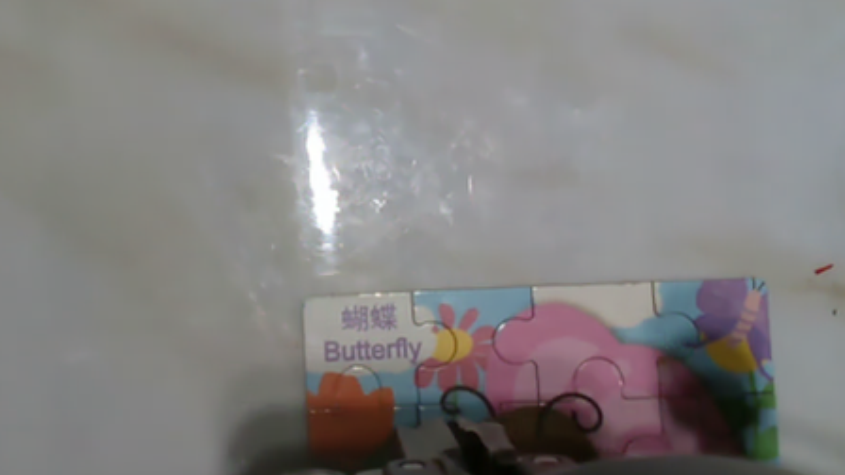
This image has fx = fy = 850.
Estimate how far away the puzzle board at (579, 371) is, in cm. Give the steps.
True size: about 12.0 cm
Edge pixels: (308, 374), (772, 370)
Apparent size = sqrt((772 - 308)^2 + (374 - 370)^2) = 464 px
Distance from the camera = focal length * true size / apparent size = 850 * 12.0 / 464 = 22.0 cm
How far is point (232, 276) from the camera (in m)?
0.228
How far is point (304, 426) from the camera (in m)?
0.225
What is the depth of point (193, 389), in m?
0.226
